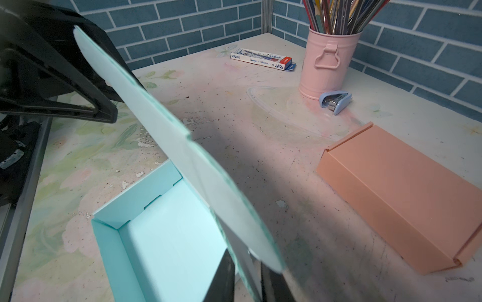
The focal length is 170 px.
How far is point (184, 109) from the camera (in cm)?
37.8
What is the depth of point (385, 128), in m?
0.315
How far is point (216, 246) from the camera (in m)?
0.197
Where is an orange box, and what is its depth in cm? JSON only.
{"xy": [414, 200], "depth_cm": 18.3}
